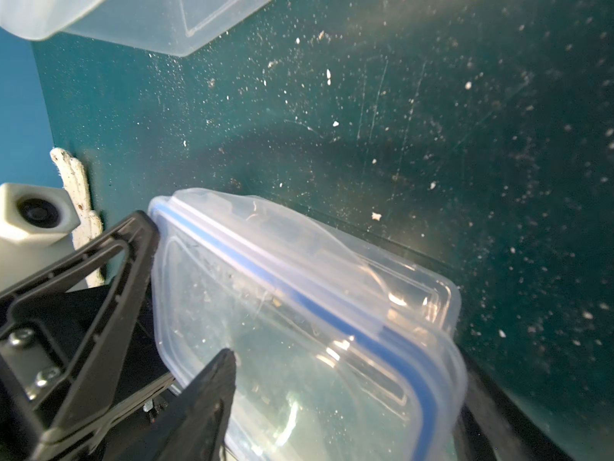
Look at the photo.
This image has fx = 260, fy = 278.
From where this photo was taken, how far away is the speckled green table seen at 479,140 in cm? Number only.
7.9
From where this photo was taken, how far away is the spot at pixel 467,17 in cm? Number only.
7.5
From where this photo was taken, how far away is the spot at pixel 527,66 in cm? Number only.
6.8
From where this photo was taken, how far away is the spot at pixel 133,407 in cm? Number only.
15.2
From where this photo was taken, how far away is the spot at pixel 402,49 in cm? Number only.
8.9
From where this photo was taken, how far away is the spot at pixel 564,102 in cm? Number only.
6.5
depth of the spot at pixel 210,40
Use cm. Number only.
15.5
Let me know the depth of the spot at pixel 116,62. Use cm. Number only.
24.1
